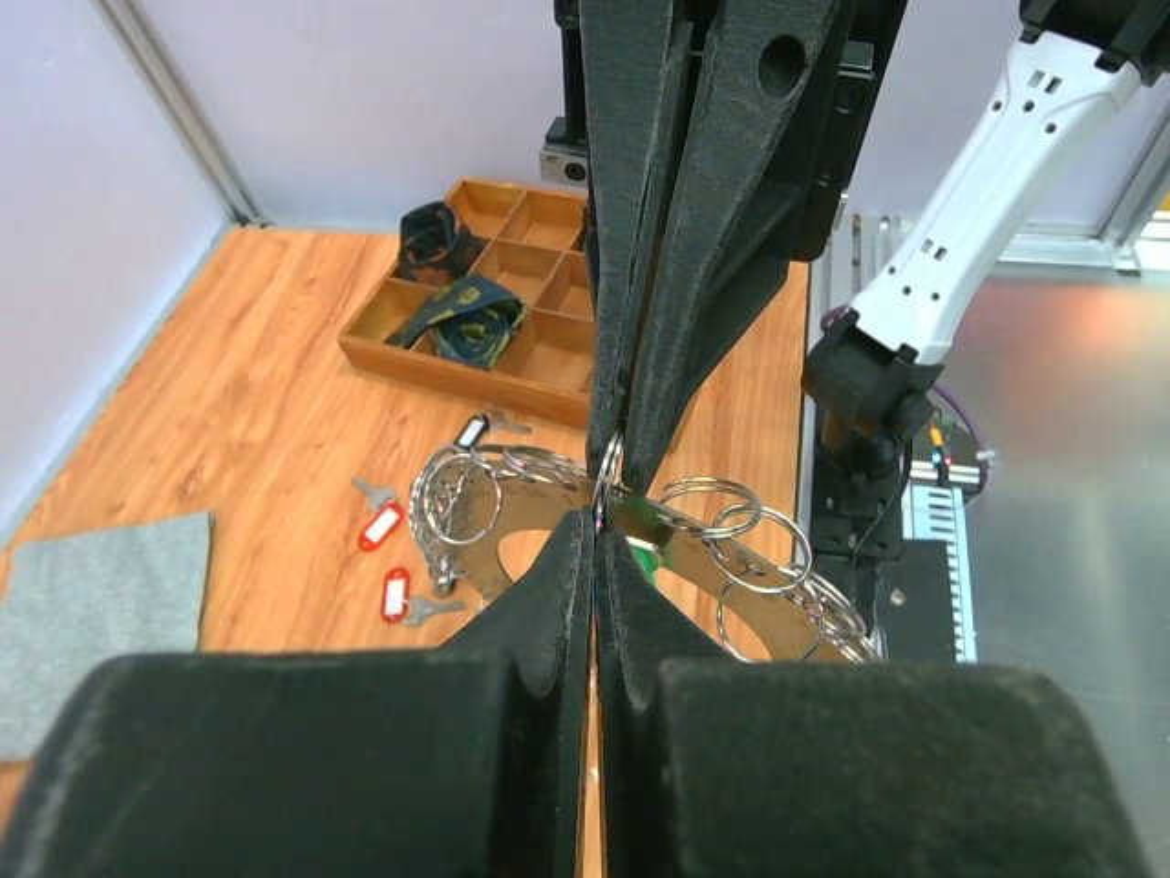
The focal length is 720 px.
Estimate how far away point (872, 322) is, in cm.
48.5
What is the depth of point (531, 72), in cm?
71.5
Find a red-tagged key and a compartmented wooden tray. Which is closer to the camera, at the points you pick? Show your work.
Red-tagged key: at (388, 520), depth ≈ 62.0 cm
Compartmented wooden tray: at (531, 227), depth ≈ 81.1 cm
Depths: 62.0 < 81.1
Answer: red-tagged key
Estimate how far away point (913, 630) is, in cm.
52.1
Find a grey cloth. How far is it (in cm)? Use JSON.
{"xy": [99, 595], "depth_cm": 59.4}
